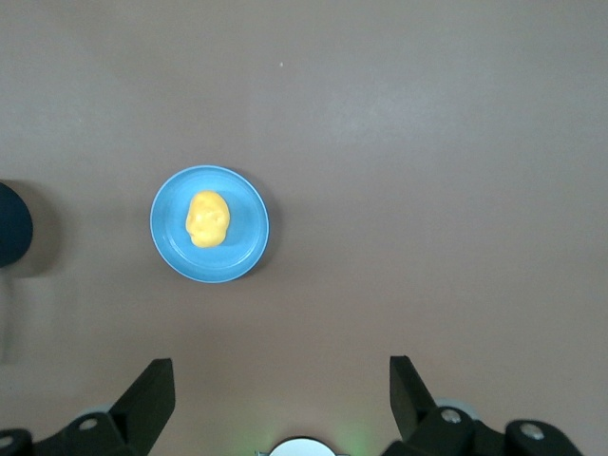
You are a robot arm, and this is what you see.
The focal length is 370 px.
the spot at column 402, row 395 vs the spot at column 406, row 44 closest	spot at column 402, row 395
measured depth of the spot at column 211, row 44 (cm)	57.2
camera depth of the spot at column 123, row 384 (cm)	69.2
